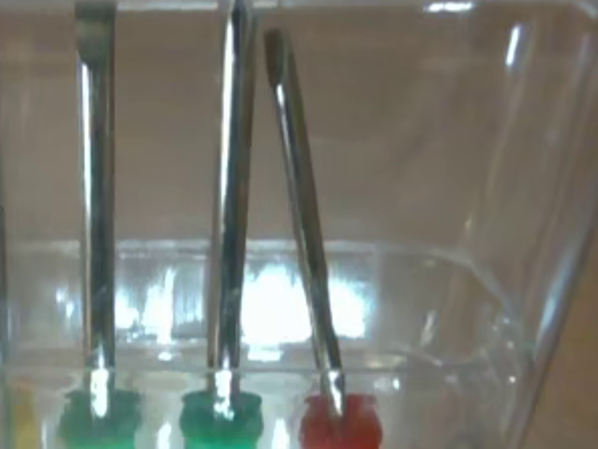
**closest to cam between the surface at (552, 441) and the surface at (389, 43)?**
the surface at (389, 43)

**closest to cam between the surface at (170, 145) and the surface at (584, 184)?**
the surface at (170, 145)

**Quick one: depth of the surface at (512, 29)?**
about 237 mm

**Checking: how far is the surface at (427, 35) from my camera right now?**
about 231 mm

**Tell me the distance from the viewpoint to the surface at (395, 41).**
about 229 mm

**What is the Euclidean distance between the surface at (427, 35) and the surface at (552, 441)?**
about 189 mm

**I need the actual distance from the surface at (170, 145) to the surface at (395, 41), not the on-screen one.**
about 83 mm

